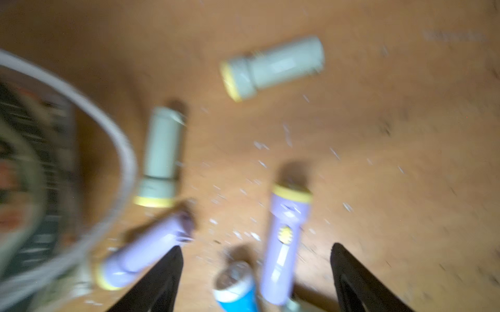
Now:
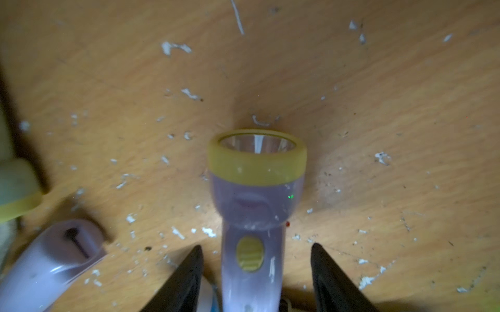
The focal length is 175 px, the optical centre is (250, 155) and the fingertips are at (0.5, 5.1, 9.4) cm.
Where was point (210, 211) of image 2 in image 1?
[258, 223]
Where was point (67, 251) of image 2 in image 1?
[182, 225]
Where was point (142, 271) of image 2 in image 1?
[208, 258]
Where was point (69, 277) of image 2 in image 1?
[178, 240]
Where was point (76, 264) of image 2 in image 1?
[185, 233]
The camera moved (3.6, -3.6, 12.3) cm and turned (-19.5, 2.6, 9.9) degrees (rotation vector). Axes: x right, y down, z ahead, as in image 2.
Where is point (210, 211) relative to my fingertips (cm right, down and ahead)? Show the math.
Match in image 1: (258, 223)
Lens distortion: small, but non-square pixels can throw off triangulation
Estimated depth ≈ 12.1 cm
Right of the camera ≈ -2.8 cm
Down from the camera ≈ 3.6 cm
From the fingertips = (right, down, depth) − fingertips = (-2.8, 3.6, 12.1) − (0.5, 5.1, 9.4) = (-3.3, -1.5, 2.7) cm
If I closed now, would that point be between the fingertips? no
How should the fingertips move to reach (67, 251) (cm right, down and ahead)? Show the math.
Match in image 1: (182, 225)
Lens distortion: small
Without the rotation = (182, 225) rotated by (19.5, -2.6, -9.9) degrees = (186, 173)
Disparity in x = 186 − 67 = 119 px
Pixels from centre = 186 − 250 = -64 px
Depth = (focal length × move right − pixels from centre × move ahead) / disparity = (175 × 3.6 − (-64) × 12.3) / 119 = (630 − (-787.2)) / 119 = 1417.2 / 119 = 11.9 cm
Right of the camera ≈ -12.5 cm
Down from the camera ≈ 6.1 cm
From the fingertips = (right, down, depth) − fingertips = (-12.5, 6.1, 11.9) − (0.5, 5.1, 9.4) = (-13.0, 1.0, 2.5) cm
If I closed now, would that point be between the fingertips? no
